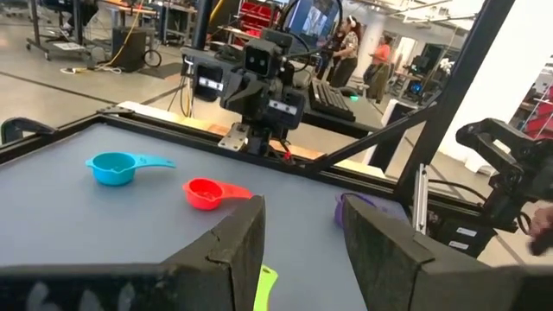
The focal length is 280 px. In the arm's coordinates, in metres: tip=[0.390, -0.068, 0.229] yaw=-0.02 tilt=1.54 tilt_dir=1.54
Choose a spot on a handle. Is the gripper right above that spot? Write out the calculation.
Handle: at (147, 161)
Spot straight below the gripper: below the picture
Offset right in the picture ~ -0.193 m
Offset up in the picture ~ 0.350 m
Picture right, in the arm's axes = (cos(yaw), sin(yaw)) = (cos(-0.02), sin(-0.02)) = (1.000, -0.020)
Picture up, in the arm's axes = (-sin(yaw), cos(yaw)) = (0.020, 1.000)
Move = offset right * picture right + offset up * picture up = -0.193 * (1.000, -0.020) + 0.350 * (0.020, 1.000) = (-0.186, 0.354) m
Target = tip + move = (0.390, -0.068) + (-0.186, 0.354) = (0.204, 0.286) m
Distance to move = sqrt((-0.186)**2 + 0.354**2) = 0.400 m
Lined up (within 0.02 m)? 0.400 >= 0.02, so no
